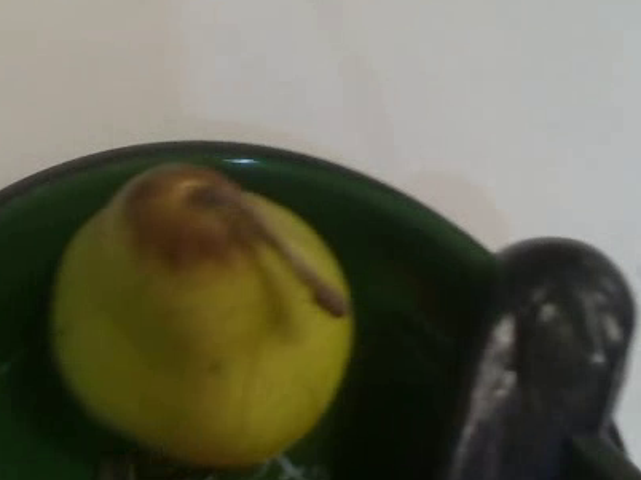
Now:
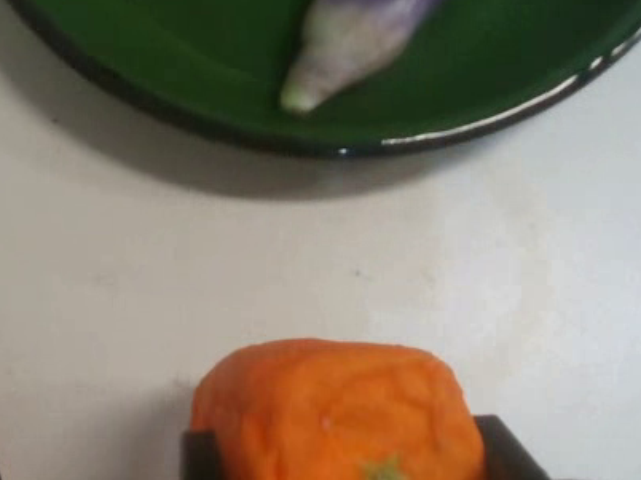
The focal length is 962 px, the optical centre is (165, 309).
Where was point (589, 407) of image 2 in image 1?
out of view
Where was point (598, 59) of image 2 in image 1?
out of view
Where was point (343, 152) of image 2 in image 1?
out of view
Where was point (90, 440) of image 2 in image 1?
out of view
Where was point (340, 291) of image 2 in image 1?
out of view
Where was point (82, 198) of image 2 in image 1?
out of view
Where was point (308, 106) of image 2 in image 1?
out of view
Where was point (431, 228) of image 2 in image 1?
out of view
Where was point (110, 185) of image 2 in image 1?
out of view
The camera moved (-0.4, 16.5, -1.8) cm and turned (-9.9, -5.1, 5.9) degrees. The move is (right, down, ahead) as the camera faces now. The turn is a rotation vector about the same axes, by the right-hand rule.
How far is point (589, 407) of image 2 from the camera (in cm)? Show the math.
Match in image 1: out of view, so can't triangulate
Estimated depth ~ 27.6 cm
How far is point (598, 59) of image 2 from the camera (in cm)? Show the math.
Match in image 1: out of view, so can't triangulate
Estimated depth ~ 25.7 cm
